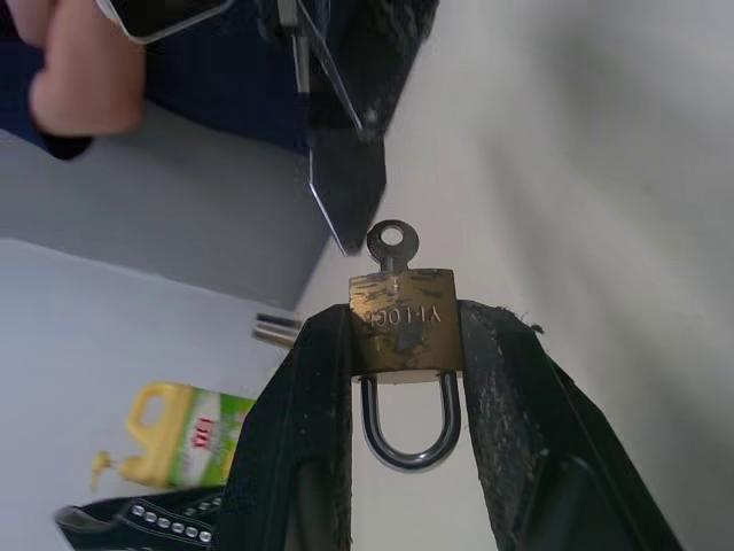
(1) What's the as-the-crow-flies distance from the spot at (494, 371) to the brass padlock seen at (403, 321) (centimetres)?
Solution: 2.5 centimetres.
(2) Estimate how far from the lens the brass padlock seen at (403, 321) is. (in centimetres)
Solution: 9.4 centimetres.
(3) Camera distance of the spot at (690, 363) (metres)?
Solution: 0.127 metres.
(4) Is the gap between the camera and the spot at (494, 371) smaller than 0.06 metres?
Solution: No.
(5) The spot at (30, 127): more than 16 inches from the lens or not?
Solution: Yes.
